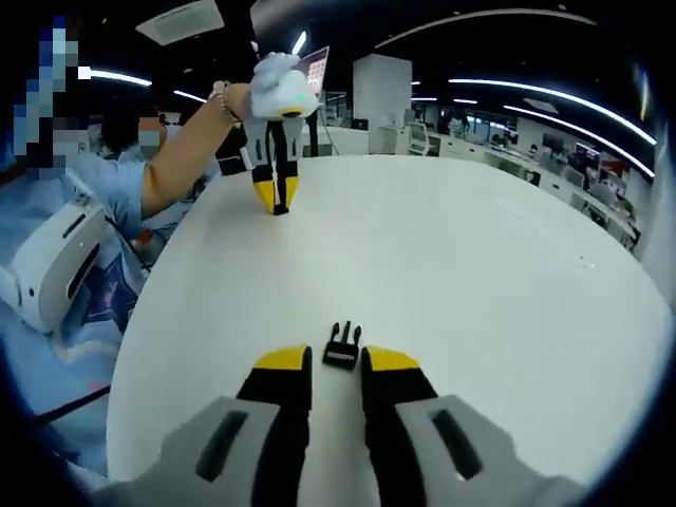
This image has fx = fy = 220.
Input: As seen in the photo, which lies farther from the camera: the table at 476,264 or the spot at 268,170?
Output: That would be the spot at 268,170.
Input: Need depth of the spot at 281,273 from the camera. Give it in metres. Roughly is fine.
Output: Estimated at 0.20 m.
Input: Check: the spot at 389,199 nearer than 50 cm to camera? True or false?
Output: True
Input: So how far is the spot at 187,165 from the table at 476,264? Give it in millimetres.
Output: 399 mm
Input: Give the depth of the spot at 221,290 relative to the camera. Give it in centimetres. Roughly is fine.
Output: 17 cm or so.
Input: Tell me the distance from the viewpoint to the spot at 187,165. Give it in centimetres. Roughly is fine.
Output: The depth is 26 cm.
